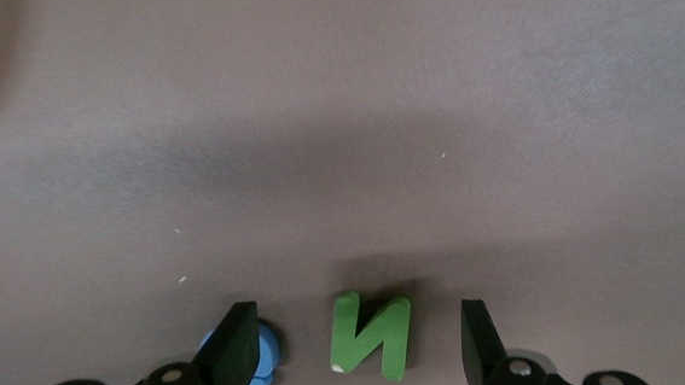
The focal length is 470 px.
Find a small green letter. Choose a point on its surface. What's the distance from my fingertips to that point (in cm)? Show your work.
Where the fingertips would meet: at (358, 317), depth ≈ 16.4 cm
Small green letter: at (388, 327), depth ≈ 18.0 cm
Forward = object depth − fingertip depth = 18.0 − 16.4 = 1.6 cm
Right of the fingertips ≈ 1.0 cm
Down from the fingertips ≈ 1.0 cm
Distance = √(forward² + right² + down²) = √(1.6² + 1.0² + 1.0²) = 2.1 cm
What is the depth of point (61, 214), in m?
0.198
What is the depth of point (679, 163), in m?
0.174
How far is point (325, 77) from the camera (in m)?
0.184
